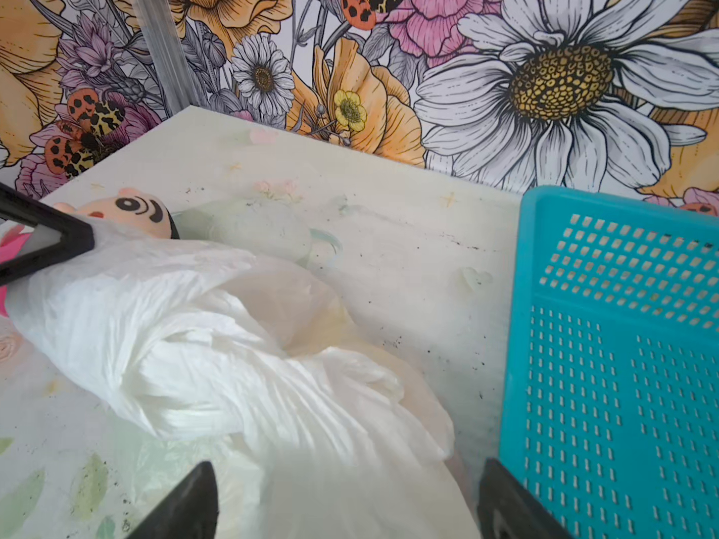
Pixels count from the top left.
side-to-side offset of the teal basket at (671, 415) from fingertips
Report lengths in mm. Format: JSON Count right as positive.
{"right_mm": 281}
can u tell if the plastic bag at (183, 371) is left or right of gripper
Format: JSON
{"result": "left"}
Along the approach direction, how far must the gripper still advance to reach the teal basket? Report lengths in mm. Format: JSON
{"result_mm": 155}
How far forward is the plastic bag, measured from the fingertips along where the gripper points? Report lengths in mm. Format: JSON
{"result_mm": 73}
